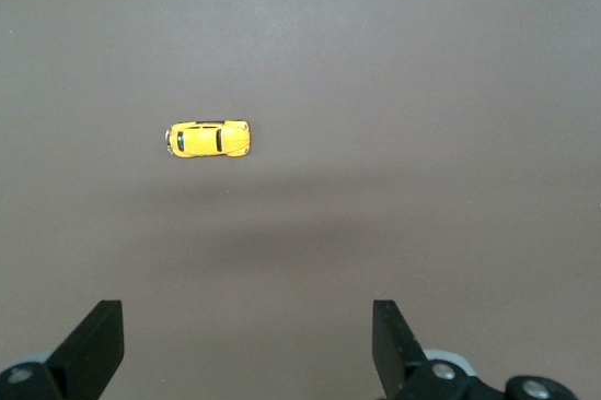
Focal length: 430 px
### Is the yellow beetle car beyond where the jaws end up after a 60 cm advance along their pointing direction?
No

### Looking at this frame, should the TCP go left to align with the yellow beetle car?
Yes

